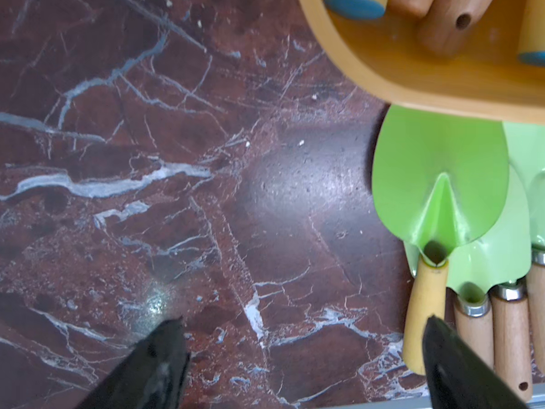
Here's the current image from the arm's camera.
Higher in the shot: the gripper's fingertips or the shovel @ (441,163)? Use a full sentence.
In the shot, the shovel @ (441,163) appears higher than the gripper's fingertips.

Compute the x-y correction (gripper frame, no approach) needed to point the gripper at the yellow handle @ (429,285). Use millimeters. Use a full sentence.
In gripper coordinates, pointing the fingers straight at the yellow handle @ (429,285) calls for a shift of 78 mm to the right and 60 mm down.

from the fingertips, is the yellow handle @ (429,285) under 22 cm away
yes

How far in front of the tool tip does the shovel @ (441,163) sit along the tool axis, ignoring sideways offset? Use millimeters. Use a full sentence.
Along the tool axis, the shovel @ (441,163) sits beyond the tool tip by 84 mm.

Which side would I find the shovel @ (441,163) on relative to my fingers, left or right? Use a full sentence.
With respect to the fingers, the shovel @ (441,163) is located on the right.

